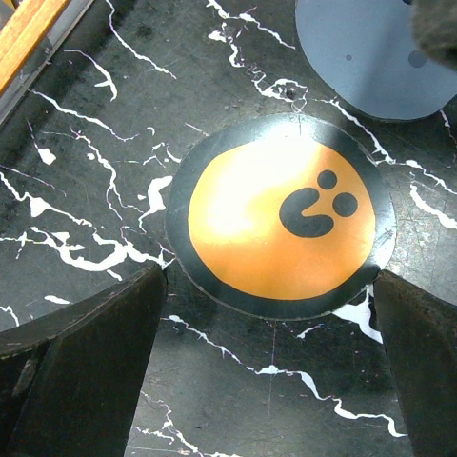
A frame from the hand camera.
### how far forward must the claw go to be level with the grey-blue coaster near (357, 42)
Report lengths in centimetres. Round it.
7 centimetres

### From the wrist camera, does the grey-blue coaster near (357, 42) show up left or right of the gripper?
right

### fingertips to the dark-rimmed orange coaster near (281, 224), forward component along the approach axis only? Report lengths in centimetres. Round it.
2 centimetres

